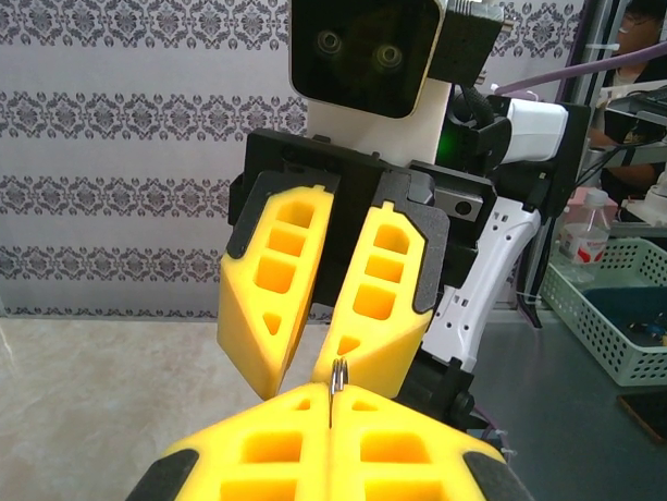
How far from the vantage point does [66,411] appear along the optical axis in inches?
22.49

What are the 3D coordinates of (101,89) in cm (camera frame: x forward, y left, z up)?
(63.9, 35.2, 24.4)

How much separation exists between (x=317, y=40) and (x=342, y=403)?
10.4 cm

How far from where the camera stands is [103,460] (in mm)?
510

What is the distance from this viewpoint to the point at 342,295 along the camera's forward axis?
118 millimetres

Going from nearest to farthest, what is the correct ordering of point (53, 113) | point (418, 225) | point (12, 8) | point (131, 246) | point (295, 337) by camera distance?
point (295, 337) → point (418, 225) → point (12, 8) → point (53, 113) → point (131, 246)

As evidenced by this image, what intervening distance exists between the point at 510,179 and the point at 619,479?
381 mm

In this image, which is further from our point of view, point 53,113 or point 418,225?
point 53,113

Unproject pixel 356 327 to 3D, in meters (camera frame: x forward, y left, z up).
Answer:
(0.113, -0.006, -0.020)

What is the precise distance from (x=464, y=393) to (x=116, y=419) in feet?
1.469

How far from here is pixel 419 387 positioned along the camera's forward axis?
46.0 cm

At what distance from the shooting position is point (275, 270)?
0.123 m

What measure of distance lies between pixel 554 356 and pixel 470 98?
1.880ft

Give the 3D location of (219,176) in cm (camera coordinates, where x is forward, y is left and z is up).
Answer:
(70.7, 18.9, 12.2)

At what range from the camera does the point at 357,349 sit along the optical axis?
10.9 cm

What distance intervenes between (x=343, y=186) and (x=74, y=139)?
68.1cm

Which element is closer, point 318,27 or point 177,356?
point 318,27

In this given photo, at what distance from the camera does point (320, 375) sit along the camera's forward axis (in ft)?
0.343

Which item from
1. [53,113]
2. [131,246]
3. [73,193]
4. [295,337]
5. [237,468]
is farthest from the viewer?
[131,246]

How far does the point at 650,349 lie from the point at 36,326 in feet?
3.154

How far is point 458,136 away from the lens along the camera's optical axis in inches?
10.15

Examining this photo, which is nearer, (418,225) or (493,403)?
(418,225)

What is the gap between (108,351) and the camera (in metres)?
0.680
